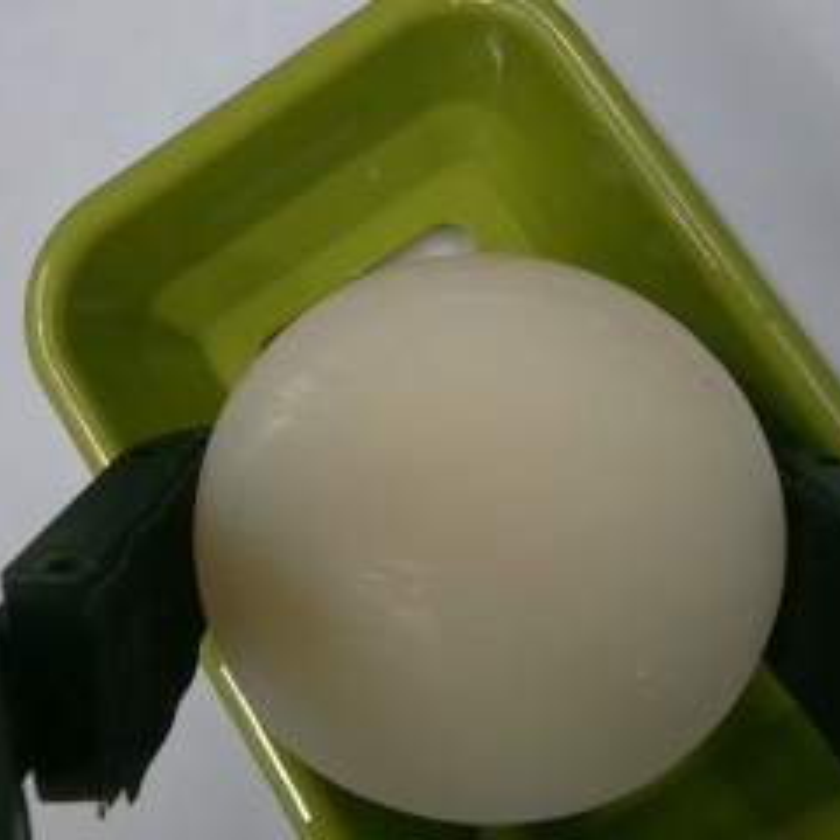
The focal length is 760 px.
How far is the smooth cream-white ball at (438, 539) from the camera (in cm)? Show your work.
Physical size ≈ 5.9 cm
Opposite edges: (197, 539), (782, 539)
Size in the image = 782 - 197 = 585 px
Depth = focal length * physical size / size in the image = 760 * 5.9 / 585 = 7.7 cm
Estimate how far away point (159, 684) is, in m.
0.073
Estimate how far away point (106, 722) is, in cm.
6.3
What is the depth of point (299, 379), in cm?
7.6
